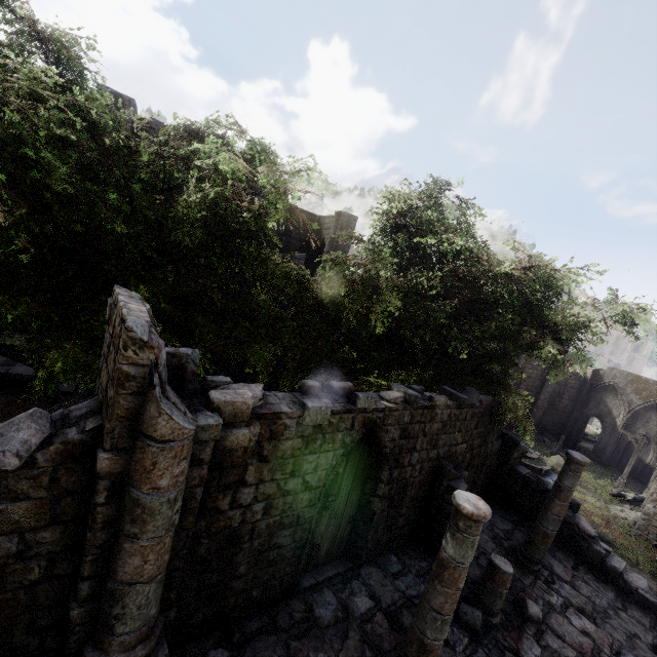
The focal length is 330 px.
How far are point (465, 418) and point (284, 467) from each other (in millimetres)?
6520

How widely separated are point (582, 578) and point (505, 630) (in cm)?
492

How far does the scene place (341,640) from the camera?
6660mm

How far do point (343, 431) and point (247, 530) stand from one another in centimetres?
244

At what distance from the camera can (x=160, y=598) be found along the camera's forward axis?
4719mm

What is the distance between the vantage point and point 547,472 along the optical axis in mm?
24109

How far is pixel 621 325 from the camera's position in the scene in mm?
11945

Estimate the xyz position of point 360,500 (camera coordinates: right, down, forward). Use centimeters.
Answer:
(81, 433, 827)

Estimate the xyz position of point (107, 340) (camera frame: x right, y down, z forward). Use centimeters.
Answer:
(-280, 15, 416)

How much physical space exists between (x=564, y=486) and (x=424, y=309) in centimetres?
693

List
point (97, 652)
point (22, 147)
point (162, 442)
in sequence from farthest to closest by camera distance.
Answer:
1. point (22, 147)
2. point (97, 652)
3. point (162, 442)

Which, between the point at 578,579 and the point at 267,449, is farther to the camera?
the point at 578,579

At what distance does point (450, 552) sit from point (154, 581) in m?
4.49

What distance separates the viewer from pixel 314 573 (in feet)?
25.8

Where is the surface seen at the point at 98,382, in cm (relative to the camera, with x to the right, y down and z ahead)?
(-309, 72, 440)

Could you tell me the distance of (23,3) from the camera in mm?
7062

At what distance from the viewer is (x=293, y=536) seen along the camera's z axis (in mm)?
6684

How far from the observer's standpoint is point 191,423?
13.3ft

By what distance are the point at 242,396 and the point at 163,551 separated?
2141 millimetres

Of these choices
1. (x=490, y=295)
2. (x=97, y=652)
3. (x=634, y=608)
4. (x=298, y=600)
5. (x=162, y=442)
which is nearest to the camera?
(x=162, y=442)

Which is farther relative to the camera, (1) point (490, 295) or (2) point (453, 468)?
(2) point (453, 468)

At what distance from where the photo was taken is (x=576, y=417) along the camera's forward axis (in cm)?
3653

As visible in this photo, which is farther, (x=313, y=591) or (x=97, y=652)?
(x=313, y=591)
